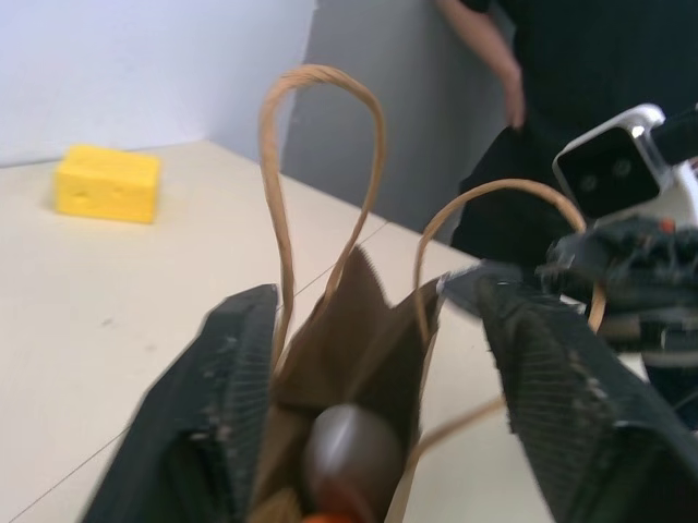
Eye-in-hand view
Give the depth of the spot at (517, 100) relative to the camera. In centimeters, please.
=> 86.1 cm or so.
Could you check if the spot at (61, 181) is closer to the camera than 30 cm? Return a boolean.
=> False
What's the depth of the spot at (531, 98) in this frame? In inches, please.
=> The depth is 33.0 in.
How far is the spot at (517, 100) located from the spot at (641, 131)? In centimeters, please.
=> About 75.8 cm, straight-line.
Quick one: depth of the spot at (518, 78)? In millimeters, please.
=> 862 mm from the camera.
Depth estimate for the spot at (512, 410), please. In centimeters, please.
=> Looks like 8.1 cm.
